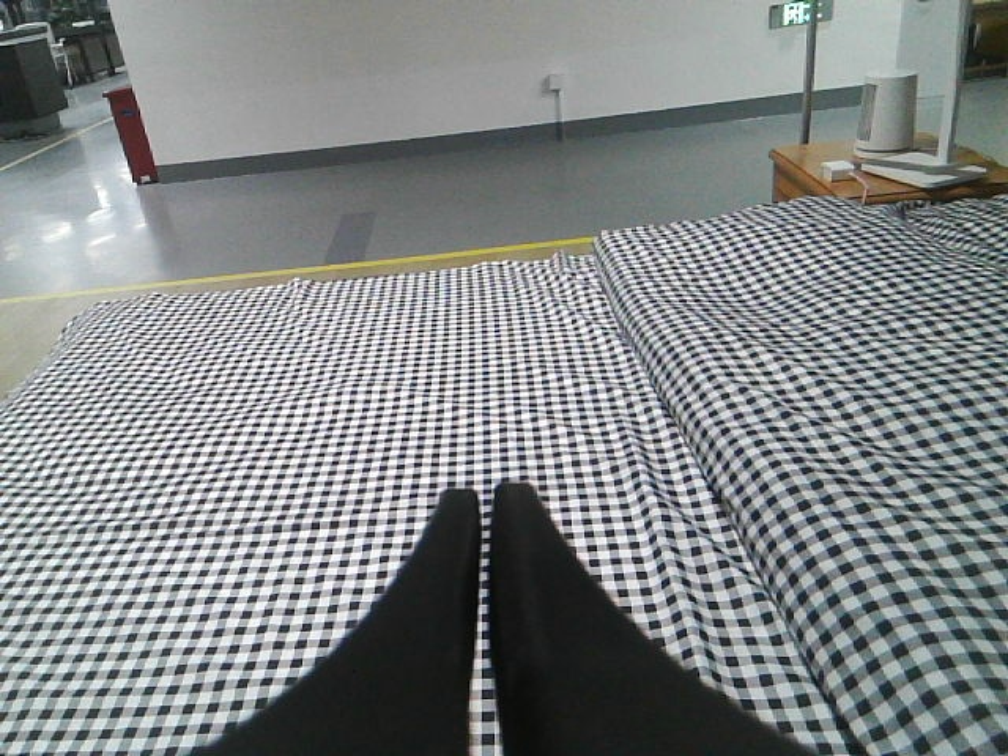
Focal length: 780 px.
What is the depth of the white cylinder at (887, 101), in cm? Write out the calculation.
Physical size ≈ 17.3 cm
Edges: (884, 152), (889, 73)
Apparent size = sqrt((889 - 884)^2 + (152 - 73)^2) = 79 px
Depth = focal length * physical size / apparent size = 780 * 17.3 / 79 = 170.8 cm
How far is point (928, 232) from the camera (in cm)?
127.1
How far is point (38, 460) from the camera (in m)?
1.05
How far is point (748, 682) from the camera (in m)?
0.61
